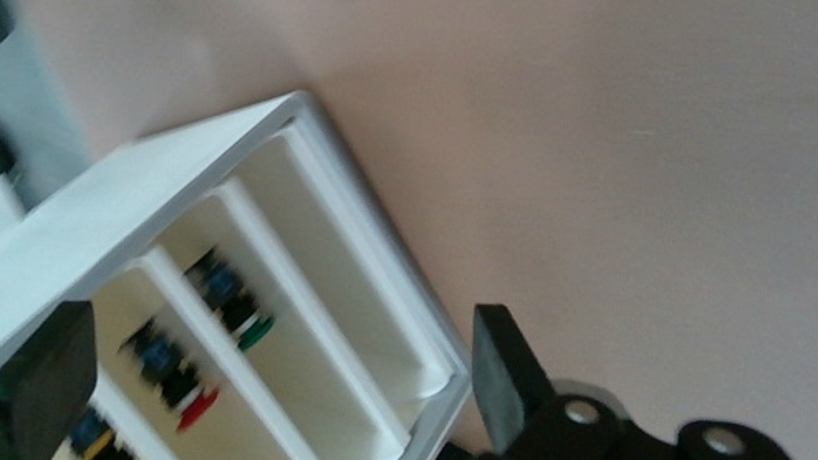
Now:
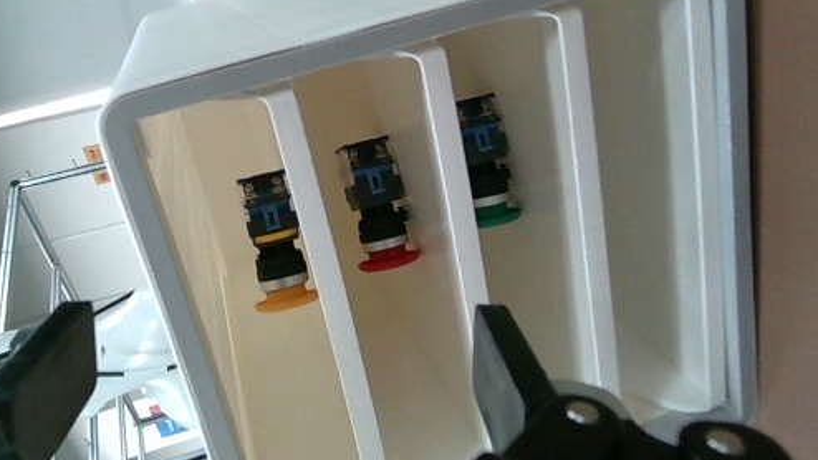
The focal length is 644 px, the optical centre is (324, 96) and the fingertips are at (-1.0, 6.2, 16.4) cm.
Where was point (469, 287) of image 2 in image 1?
[260, 398]
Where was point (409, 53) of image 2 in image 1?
[139, 259]
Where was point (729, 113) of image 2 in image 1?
[356, 194]
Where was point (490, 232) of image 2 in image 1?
[259, 345]
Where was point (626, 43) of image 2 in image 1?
[282, 174]
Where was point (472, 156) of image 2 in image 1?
[217, 301]
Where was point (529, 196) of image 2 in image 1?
[271, 306]
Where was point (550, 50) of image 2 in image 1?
[231, 208]
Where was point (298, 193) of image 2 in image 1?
[104, 399]
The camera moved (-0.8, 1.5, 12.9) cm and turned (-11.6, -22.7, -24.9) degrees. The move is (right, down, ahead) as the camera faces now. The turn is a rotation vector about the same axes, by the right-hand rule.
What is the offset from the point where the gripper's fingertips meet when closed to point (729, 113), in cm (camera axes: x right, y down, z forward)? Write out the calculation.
Same point in image 1: (356, 194)
Lens distortion: small
With the camera's turn undone = (356, 194) rotated by (11.6, 22.7, 24.9) degrees = (601, 131)
Shift in x = 601 - 729 = -128 px
Pixels from centre = 601 - 324 = 277 px
Depth = (focal length · move right - pixels from centre · move ahead) / shift = (644 · (-0.8) - 277 · 12.9) / (-128) = (-515.2 - 3573.3) / (-128) = -4088.5 / (-128) = 31.9 cm
Right of the camera ≈ 20.3 cm
Down from the camera ≈ 0.8 cm
Offset = (right, down, depth) - fingertips = (20.3, 0.8, 31.9) - (-1.0, 6.2, 16.4) = (21.3, -5.4, 15.5) cm
Would closing now pinch that exact spot? no
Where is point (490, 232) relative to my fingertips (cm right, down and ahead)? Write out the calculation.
Same point in image 1: (259, 345)
Lens distortion: small
With the camera's turn undone = (259, 345) rotated by (11.6, 22.7, 24.9) degrees = (440, 215)
Shift in x = 440 - 490 = -50 px
Pixels from centre = 440 - 324 = 116 px
Depth = (focal length · move right - pixels from centre · move ahead) / shift = (644 · (-0.8) - 116 · 12.9) / (-50) = (-515.2 - 1496.4) / (-50) = -2011.6 / (-50) = 40.2 cm
Right of the camera = (x - centre x) · depth / focal length = (490 - 324) · 40.2 / 644 = 10.4 cm
Down from the camera = (y - centre y) · depth / focal length = (232 - 96) · 40.2 / 644 = 8.5 cm
Offset = (right, down, depth) - fingertips = (10.4, 8.5, 40.2) - (-1.0, 6.2, 16.4) = (11.4, 2.3, 23.8) cm
Would closing now pinch that exact spot? no
